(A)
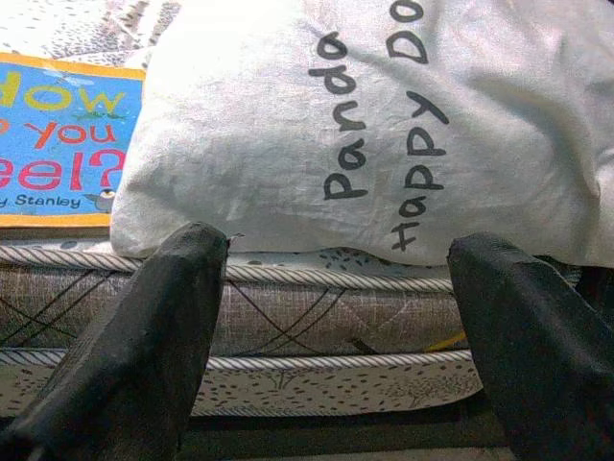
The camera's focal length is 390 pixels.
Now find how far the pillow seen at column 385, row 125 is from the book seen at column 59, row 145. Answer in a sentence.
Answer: The 3D distance between the book seen at column 59, row 145 and the pillow seen at column 385, row 125 comes to 22.3 cm.
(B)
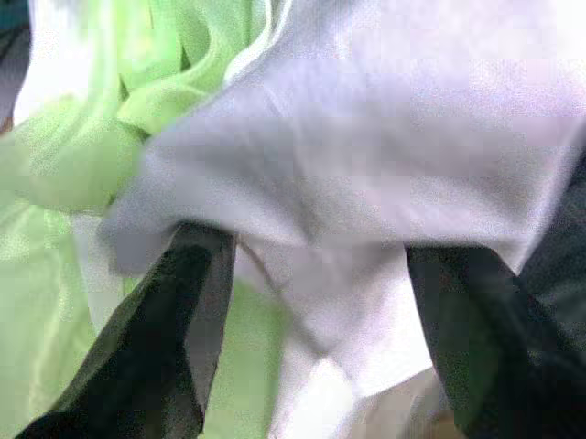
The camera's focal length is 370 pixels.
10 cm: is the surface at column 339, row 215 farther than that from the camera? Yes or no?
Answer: No
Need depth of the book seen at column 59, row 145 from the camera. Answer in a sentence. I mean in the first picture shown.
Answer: From the look of it, the book seen at column 59, row 145 is 27.0 cm from the camera.
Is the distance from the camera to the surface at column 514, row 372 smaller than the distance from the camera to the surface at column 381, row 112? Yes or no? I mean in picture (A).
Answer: Yes
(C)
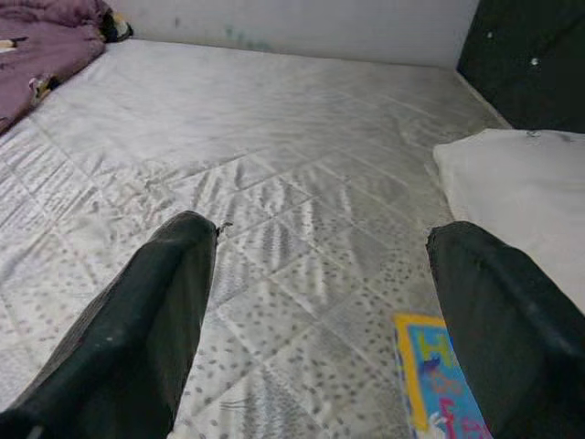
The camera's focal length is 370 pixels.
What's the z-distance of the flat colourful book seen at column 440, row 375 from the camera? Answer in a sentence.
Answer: The flat colourful book seen at column 440, row 375 has a depth from the camera of 45.7 cm.
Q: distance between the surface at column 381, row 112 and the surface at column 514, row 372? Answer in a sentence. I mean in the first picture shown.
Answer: The direct distance between the surface at column 381, row 112 and the surface at column 514, row 372 works out to 15.1 cm.
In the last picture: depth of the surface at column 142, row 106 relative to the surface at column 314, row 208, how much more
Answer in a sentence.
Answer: Depth-wise, the surface at column 142, row 106 exceeds the surface at column 314, row 208 by 25.7 cm.
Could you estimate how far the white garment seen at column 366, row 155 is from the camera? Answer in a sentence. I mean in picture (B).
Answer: The distance between the lens and the white garment seen at column 366, row 155 is 6.5 cm.
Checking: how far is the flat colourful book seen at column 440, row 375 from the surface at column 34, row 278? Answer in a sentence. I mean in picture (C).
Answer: The 3D distance between the flat colourful book seen at column 440, row 375 and the surface at column 34, row 278 comes to 55.5 cm.
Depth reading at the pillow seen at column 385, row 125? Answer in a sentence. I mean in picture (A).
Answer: Relative to the camera, the pillow seen at column 385, row 125 sits at a depth of 19.8 cm.
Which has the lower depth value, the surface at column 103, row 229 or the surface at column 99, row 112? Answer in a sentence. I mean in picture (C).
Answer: When the surface at column 103, row 229 and the surface at column 99, row 112 are compared by distance to the camera, the closer is the surface at column 103, row 229.
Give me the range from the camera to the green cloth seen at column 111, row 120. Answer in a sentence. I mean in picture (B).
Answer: The green cloth seen at column 111, row 120 appears at a camera distance of 13.6 cm.
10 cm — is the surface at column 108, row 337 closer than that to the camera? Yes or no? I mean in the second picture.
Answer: Yes
